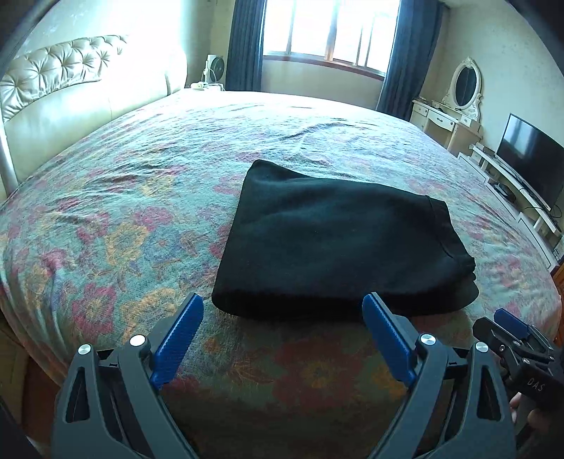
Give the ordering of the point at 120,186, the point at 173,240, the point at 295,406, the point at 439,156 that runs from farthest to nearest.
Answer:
the point at 439,156
the point at 120,186
the point at 173,240
the point at 295,406

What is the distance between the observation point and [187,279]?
20.4 centimetres

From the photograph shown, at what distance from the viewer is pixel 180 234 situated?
0.247m

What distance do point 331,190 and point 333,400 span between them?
0.765 feet

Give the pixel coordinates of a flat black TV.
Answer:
[529, 159]

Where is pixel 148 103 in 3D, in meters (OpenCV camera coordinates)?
(-0.845, -0.830, 0.979)

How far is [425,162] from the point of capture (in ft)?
1.980

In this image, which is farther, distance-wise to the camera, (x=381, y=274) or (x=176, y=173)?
(x=176, y=173)

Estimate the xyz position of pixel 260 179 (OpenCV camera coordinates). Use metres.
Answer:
(-0.030, -0.076, 0.288)

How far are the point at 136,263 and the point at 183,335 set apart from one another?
0.562 feet

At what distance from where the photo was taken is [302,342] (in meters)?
0.169

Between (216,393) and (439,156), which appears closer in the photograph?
(216,393)

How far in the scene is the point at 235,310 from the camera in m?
0.166

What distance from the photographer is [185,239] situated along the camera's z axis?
0.798 ft

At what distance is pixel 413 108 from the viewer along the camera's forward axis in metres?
2.276

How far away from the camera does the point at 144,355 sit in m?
0.059

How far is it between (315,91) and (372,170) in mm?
2901

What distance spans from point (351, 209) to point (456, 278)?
15.0 cm
